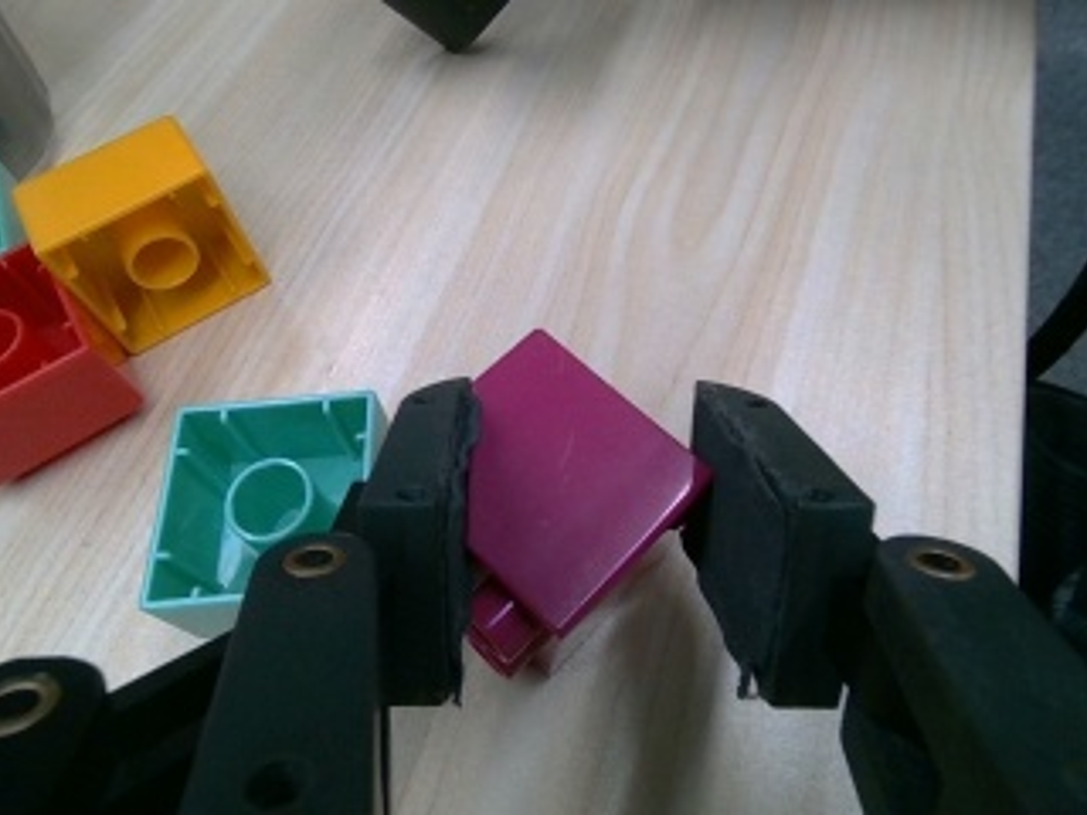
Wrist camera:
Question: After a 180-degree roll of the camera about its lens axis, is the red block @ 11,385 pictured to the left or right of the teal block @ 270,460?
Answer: right

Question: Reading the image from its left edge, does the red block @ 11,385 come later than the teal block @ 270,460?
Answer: no

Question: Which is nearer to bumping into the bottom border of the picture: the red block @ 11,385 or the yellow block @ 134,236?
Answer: the red block

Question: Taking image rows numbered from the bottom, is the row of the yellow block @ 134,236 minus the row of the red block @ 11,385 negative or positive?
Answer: positive

